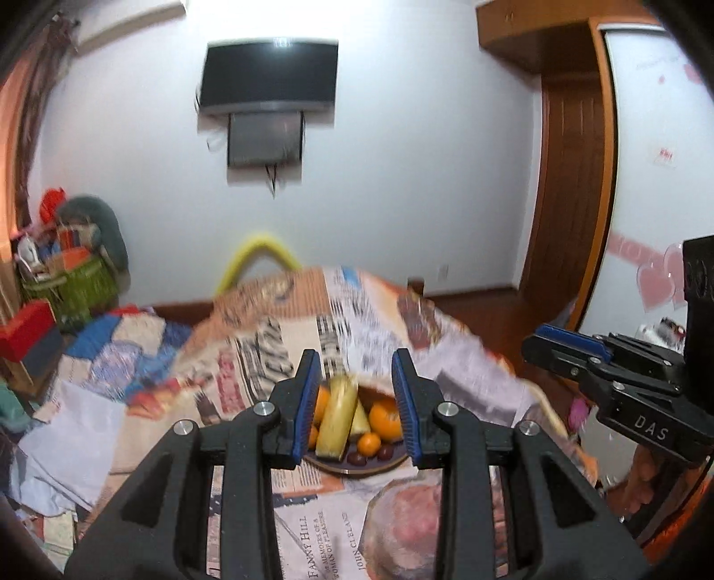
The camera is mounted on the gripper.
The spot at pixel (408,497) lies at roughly 0.26 m from the camera.
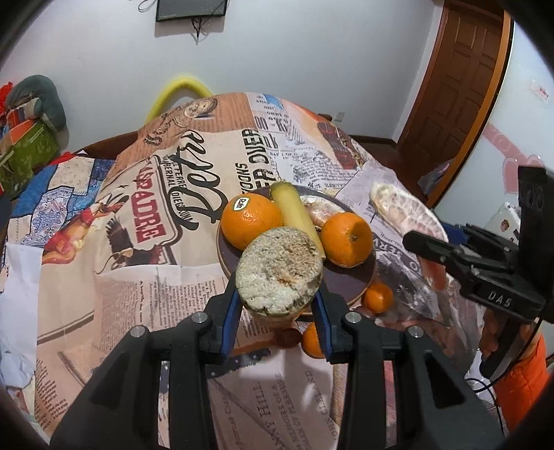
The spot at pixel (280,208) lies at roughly 0.25 m from the camera.
